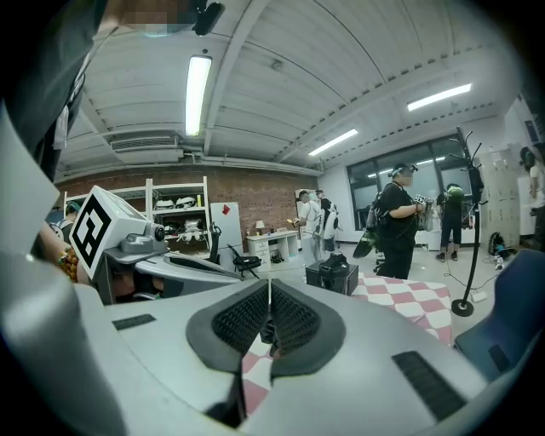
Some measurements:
point x=328, y=163 depth (m):
4.35
straight-line distance point x=332, y=111 to the umbrella at pixel x=268, y=331 (m):
3.04
the umbrella at pixel x=268, y=331 depth value (m):
0.28
point x=324, y=118 ↔ point x=354, y=145 distance (m):
1.72
point x=332, y=111 depth from viewpoint (m):
1.90
spatial distance point x=328, y=163 to point x=335, y=248 (m):
3.01
point x=354, y=145 camera distance (m):
3.15
